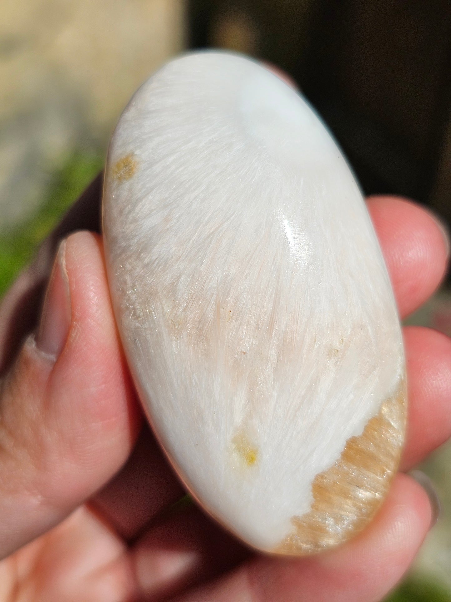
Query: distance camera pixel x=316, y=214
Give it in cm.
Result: Close to 11.2 cm.
